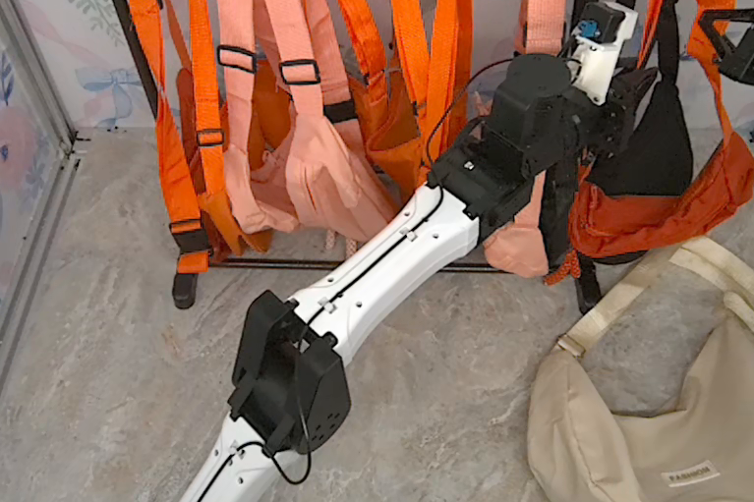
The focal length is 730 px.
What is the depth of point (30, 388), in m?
0.949
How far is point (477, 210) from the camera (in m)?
0.651
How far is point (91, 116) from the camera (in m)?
1.254
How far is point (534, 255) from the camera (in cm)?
92.1
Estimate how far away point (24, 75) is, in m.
1.123
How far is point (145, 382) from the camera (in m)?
0.955
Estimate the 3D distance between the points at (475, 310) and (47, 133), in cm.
76.8
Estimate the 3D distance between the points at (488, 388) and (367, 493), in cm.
20.6
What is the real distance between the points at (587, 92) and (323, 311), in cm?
34.0
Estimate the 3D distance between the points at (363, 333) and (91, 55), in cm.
77.5
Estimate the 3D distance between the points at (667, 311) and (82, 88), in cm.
96.6
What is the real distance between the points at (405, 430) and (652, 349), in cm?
35.5
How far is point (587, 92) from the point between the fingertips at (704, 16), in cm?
15.9
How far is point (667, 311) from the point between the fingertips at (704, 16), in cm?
44.5
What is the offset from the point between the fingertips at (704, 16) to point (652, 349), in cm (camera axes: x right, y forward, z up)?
3.6, 23.7, -38.7
